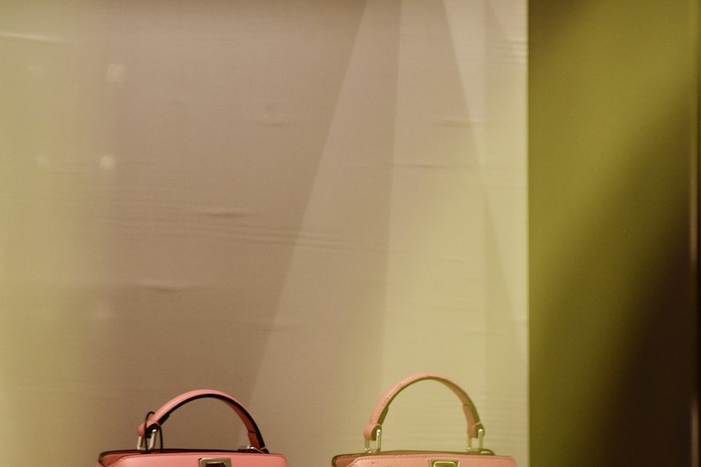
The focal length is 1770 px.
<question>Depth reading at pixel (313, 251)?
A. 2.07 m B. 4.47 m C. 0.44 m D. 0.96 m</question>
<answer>A</answer>
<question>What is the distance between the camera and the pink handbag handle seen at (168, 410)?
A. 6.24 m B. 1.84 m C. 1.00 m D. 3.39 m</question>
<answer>B</answer>
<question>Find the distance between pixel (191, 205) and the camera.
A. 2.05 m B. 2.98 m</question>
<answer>A</answer>
